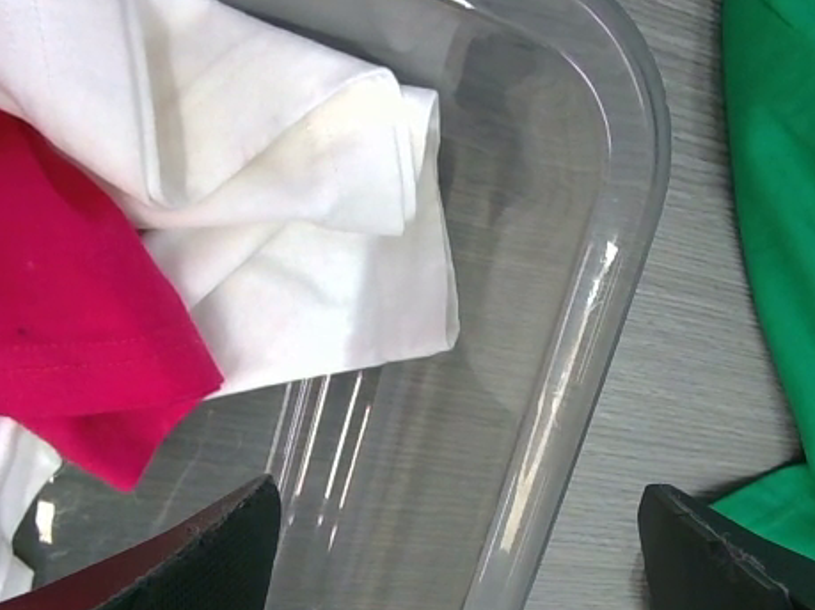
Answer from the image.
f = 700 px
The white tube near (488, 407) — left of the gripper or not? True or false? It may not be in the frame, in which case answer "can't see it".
can't see it

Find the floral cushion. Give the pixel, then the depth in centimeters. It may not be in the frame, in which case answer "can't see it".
can't see it

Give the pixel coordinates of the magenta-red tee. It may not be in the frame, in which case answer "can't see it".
(36, 318)

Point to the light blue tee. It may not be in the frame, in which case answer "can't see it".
can't see it

